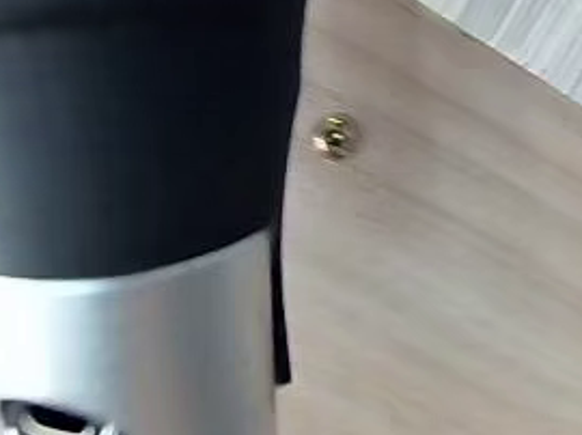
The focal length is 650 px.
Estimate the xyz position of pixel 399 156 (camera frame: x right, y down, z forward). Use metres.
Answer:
(0.024, -0.014, 0.143)

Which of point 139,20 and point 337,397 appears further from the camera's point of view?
point 337,397

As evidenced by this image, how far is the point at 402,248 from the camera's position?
5.76 inches

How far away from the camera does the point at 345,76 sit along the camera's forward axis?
140mm

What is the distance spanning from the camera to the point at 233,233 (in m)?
0.065

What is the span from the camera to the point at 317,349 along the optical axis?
148mm

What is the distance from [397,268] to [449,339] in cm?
2.1

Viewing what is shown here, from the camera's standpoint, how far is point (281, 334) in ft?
0.280

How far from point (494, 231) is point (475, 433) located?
0.155 ft

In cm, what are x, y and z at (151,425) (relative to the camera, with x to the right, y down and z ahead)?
(-1.3, 2.0, 6.8)

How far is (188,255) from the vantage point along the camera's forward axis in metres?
0.063

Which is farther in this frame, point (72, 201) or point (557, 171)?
point (557, 171)

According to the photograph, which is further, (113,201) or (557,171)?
(557,171)

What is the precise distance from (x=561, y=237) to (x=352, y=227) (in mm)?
51

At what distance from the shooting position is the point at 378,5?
13.8 centimetres

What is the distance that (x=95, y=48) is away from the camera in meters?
0.053

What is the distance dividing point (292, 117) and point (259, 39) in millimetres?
11

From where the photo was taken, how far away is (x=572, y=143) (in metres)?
0.147

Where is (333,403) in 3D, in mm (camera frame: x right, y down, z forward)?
(10, 41, 150)

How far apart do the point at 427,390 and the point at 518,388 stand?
2.2cm

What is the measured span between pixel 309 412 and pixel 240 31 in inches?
4.36
